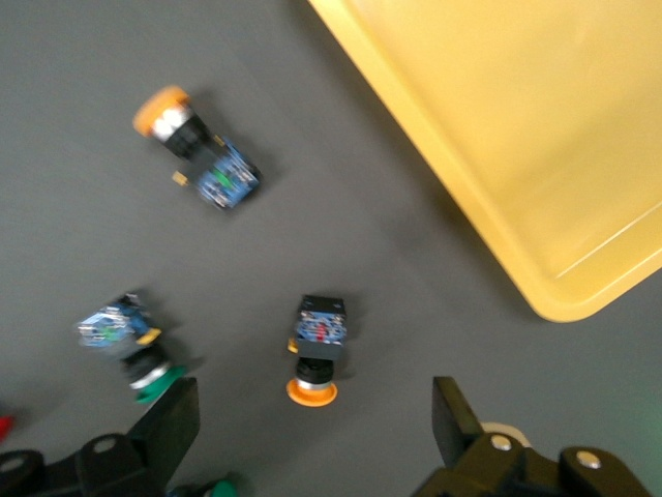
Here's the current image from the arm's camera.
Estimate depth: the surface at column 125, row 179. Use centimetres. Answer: 28.2 centimetres
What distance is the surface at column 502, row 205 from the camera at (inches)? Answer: 11.7 inches
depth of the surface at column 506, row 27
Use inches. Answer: 10.3 inches
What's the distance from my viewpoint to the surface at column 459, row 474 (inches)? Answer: 3.5 inches
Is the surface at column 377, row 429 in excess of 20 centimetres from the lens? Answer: yes
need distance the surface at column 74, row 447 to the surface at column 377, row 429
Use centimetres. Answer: 26.4 centimetres
